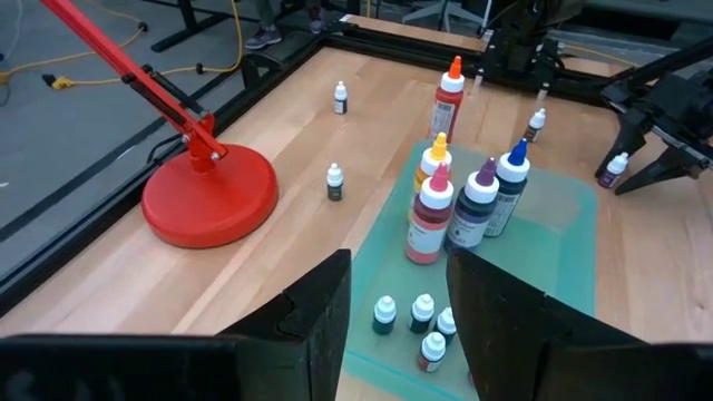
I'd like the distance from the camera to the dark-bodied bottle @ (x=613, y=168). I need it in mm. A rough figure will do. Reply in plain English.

That's 440 millimetres.

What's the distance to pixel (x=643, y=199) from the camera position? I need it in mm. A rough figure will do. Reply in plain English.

Maybe 445 millimetres.

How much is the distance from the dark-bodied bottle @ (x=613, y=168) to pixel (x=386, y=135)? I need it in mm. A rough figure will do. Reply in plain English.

292 millimetres or so.

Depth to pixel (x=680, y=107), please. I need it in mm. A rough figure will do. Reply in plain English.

Estimated at 375 millimetres.

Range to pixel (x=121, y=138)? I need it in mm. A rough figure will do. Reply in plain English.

Around 1927 millimetres.

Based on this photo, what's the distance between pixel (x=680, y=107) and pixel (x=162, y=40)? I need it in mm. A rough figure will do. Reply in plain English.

Close to 3288 millimetres.

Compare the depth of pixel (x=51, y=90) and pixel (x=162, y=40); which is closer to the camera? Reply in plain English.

Pixel (x=51, y=90) sits closer.

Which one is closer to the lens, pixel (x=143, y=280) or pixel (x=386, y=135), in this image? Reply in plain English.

Going with pixel (x=143, y=280).

